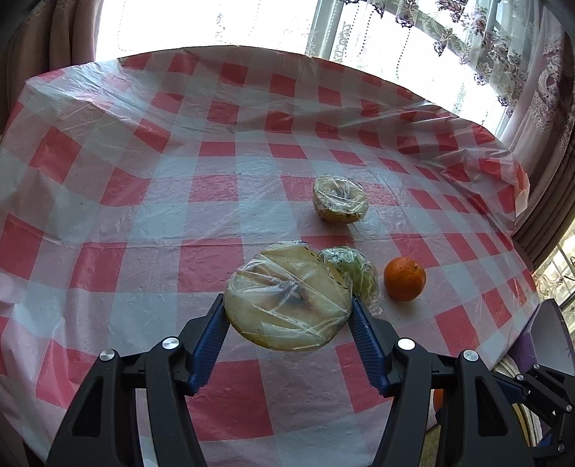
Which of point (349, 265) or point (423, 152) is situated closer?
point (349, 265)

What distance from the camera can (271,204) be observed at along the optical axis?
256mm

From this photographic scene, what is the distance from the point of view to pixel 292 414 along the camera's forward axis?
11.5cm

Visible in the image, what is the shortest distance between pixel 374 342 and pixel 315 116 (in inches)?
18.91

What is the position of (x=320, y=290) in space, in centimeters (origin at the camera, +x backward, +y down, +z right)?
(-11.3, 2.9, 1.6)

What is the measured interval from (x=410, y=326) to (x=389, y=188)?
0.238m

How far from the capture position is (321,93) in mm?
467

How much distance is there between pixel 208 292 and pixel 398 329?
16.1 cm

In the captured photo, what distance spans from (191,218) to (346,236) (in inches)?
6.36

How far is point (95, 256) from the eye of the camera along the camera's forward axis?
162 millimetres

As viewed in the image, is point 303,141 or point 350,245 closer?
point 350,245

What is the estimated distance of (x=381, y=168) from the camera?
401mm

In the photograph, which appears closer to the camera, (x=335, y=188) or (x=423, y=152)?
(x=335, y=188)

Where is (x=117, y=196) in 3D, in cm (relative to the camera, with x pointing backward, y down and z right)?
(-21.7, -4.5, -20.1)

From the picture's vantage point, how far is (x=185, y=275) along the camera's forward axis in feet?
0.570

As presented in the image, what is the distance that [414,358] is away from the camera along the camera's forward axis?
2.48 inches

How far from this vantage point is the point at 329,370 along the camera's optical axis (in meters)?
0.140

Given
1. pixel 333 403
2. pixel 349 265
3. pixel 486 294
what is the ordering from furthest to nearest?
pixel 486 294, pixel 349 265, pixel 333 403

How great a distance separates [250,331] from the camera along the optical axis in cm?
9.8

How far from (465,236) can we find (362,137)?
1.071 feet

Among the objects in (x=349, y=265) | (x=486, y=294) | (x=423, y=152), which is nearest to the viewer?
(x=349, y=265)

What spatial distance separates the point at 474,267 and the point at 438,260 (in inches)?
3.33

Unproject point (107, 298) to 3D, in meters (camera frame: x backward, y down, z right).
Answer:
(-0.140, 0.051, -0.146)
